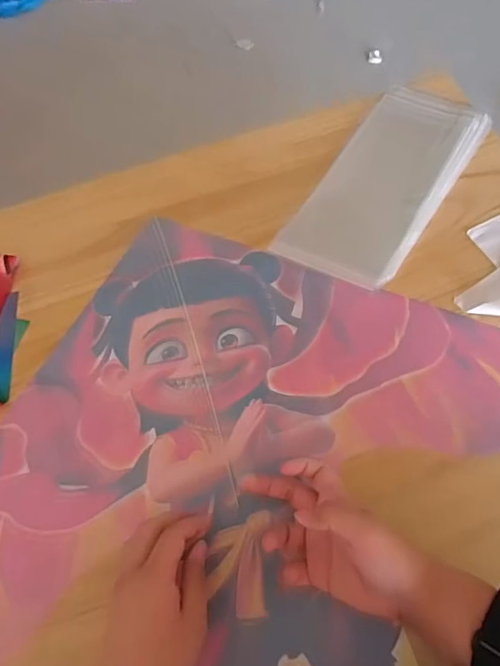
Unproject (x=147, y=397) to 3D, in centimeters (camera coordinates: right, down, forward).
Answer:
(-10.8, 7.0, 57.3)

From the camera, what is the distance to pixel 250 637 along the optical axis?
0.448m

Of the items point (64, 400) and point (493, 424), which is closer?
point (493, 424)

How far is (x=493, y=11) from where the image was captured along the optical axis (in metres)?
1.495

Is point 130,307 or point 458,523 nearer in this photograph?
point 458,523

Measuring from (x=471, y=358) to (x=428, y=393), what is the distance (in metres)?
0.064

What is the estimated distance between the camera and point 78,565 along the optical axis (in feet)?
1.660

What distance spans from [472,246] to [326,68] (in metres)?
1.182

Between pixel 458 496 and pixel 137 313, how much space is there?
404mm

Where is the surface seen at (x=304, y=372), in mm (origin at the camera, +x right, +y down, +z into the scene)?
(62, 43, 556)

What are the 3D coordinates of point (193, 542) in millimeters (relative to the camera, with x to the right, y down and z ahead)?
(-47, 180, 454)

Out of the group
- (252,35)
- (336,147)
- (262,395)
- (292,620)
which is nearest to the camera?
(292,620)

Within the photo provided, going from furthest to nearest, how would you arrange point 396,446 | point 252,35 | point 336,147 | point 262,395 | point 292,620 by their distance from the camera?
point 252,35, point 336,147, point 262,395, point 396,446, point 292,620

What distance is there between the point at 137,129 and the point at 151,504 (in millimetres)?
1464

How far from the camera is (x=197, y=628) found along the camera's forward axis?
40.7cm

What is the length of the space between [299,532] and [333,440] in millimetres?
96

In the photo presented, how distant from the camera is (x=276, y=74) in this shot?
1.579 meters

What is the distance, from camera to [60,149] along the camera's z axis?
1713mm

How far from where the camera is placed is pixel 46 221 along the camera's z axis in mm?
708

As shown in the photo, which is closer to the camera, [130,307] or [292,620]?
[292,620]

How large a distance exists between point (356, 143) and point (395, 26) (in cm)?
115.6

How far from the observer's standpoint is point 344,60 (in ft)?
5.035

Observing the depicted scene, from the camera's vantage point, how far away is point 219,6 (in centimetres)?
174.7
